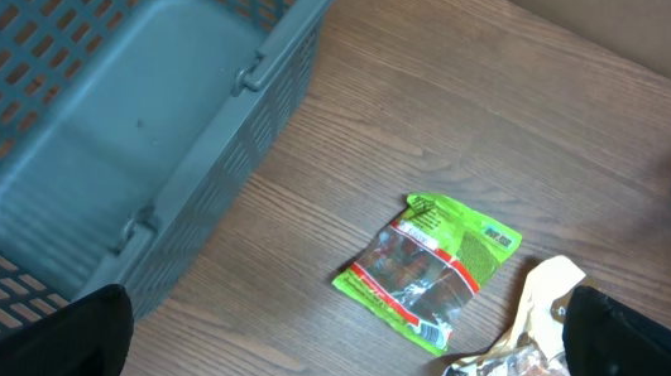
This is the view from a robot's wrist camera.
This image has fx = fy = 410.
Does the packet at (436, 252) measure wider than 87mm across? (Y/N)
Y.
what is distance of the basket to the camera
508mm.
